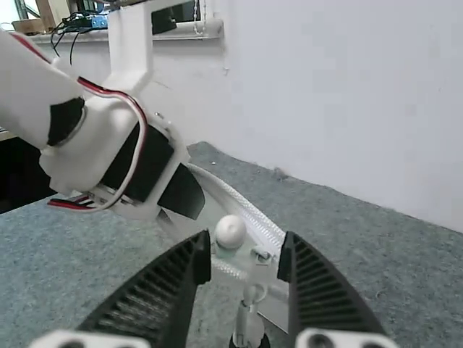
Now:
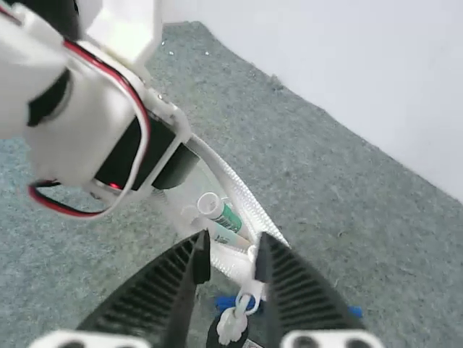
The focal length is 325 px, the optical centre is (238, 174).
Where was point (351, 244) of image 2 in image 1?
[394, 304]
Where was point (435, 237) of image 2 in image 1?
out of view
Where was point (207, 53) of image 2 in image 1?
[213, 162]
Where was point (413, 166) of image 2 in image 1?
[436, 222]
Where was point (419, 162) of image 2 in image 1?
[440, 216]
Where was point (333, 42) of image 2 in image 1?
[321, 131]
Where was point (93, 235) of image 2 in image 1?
hidden
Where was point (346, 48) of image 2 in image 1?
[334, 132]
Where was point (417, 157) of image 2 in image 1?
[436, 212]
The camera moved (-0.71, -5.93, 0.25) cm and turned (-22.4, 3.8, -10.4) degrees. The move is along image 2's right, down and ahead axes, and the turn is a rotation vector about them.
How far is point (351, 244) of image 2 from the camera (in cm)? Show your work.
In image 1: (394, 304)
Lens distortion: small
Corrected for the turn = (394, 304) rotated by (22.4, -3.8, 10.4) degrees = (344, 191)
Shift in y = 191 − 244 = -53 px
Pixels from centre = 191 − 174 = 17 px
Depth = (focal length × move down − pixels from centre × move ahead) / shift = (325 × (-5.93) − 17 × 0.25) / (-53) = (-1927.25 − 4.25) / (-53) = -1931.5 / (-53) = 36.4 cm
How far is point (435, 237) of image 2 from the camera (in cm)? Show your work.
In image 1: out of view, so can't triangulate
Depth ≈ 38.0 cm
